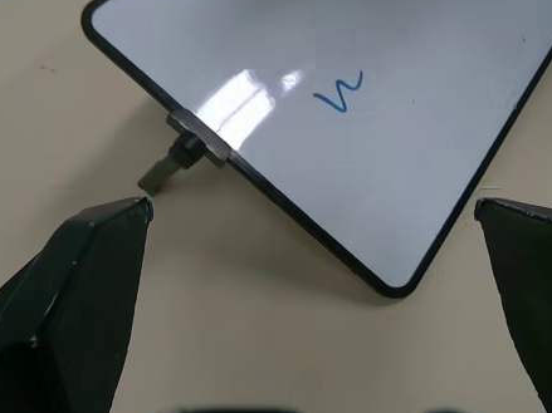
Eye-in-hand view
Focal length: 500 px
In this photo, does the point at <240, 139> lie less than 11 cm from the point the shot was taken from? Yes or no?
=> No
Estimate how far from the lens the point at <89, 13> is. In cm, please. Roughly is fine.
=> 19
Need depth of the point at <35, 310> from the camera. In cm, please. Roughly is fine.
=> 6
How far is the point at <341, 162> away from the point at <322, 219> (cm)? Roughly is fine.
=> 3
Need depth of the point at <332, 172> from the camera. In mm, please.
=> 211
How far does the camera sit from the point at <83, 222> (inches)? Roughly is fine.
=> 3
